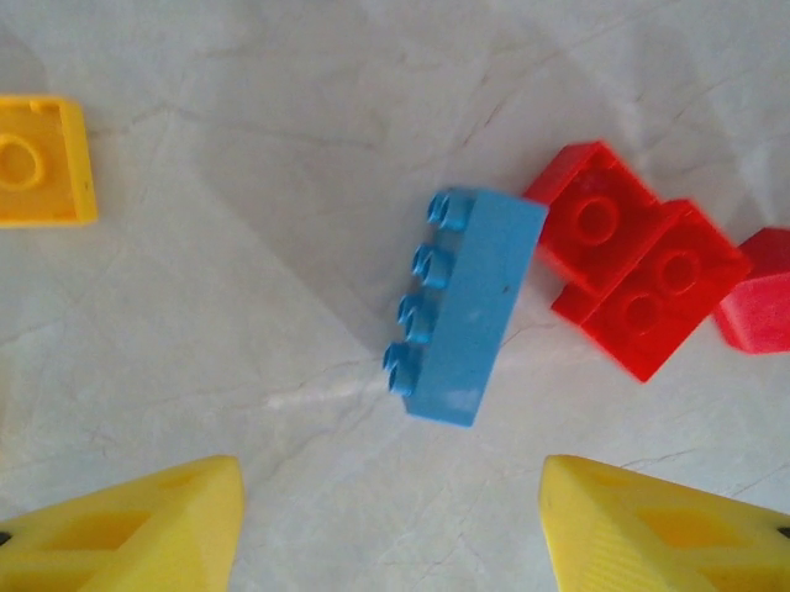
Q1. If the blue brick near (467, 305) drifted to the right in the image and the yellow-orange brick near (43, 160) didn't move, would the two get closer horizontally?
A1. No

Q2. When the yellow-orange brick near (43, 160) is pulled away from the blue brick near (467, 305), which side of the yellow-orange brick near (43, 160) goes last, right or left?
A2. Right

